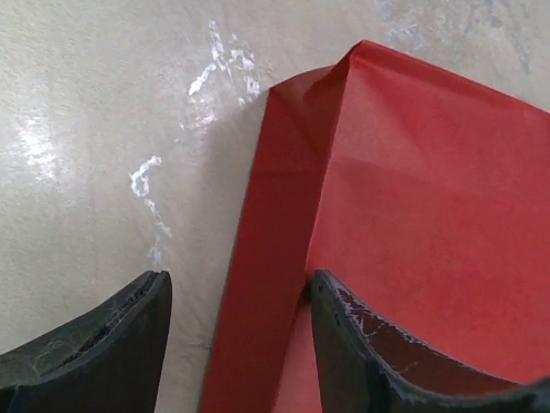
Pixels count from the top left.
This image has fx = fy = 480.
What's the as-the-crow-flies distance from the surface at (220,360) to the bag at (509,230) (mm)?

126 millimeters

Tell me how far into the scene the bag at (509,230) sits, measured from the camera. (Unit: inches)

7.5 inches

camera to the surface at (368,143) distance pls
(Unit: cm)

16.8 centimeters

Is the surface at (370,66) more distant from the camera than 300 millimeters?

No

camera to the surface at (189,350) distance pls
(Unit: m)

0.207 meters

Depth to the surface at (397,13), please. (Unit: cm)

25.7 centimeters

